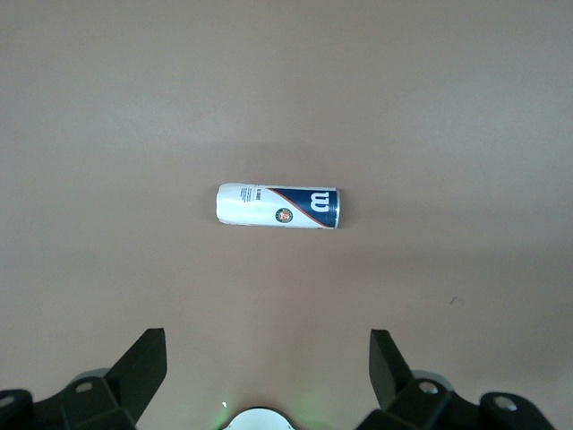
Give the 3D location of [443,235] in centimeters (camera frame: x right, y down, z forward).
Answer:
(29.9, 3.2, 67.1)

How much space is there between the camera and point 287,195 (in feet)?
1.942

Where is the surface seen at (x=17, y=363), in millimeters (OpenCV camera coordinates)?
(-565, 300, 716)

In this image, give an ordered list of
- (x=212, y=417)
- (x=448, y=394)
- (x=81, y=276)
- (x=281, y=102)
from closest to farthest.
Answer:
(x=448, y=394) → (x=281, y=102) → (x=81, y=276) → (x=212, y=417)

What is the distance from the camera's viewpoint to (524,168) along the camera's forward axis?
650 millimetres

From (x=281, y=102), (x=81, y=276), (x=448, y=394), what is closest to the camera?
(x=448, y=394)

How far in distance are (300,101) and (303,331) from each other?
0.447 m

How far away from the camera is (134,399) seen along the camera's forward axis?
0.122 meters

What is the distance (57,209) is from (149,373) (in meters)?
0.662

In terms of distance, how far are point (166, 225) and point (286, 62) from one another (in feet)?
1.233

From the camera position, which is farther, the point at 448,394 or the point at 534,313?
the point at 534,313

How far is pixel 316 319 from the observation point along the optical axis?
700 millimetres

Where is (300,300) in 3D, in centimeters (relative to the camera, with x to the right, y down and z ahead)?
(2.2, 16.3, 69.3)

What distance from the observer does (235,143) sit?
0.641 metres

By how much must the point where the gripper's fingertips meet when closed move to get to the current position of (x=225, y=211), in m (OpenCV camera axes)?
(-0.099, -0.074, 0.428)

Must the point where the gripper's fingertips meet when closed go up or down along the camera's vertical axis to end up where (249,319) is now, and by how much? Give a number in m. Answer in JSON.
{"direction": "down", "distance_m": 0.141}

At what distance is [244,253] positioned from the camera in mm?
677

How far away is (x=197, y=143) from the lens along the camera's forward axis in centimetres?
64.1

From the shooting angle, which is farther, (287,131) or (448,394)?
(287,131)

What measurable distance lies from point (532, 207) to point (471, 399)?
16.50 inches

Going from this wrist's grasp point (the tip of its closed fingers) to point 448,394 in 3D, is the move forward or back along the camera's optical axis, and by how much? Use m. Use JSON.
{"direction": "back", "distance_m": 0.061}

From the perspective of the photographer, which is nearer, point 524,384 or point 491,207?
point 491,207

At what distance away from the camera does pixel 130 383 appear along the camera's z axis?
0.117m

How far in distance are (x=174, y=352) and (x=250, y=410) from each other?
7.98 inches

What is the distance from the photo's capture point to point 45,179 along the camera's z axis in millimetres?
652

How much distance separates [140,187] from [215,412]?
1.628ft

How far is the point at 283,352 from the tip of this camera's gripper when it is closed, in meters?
0.588
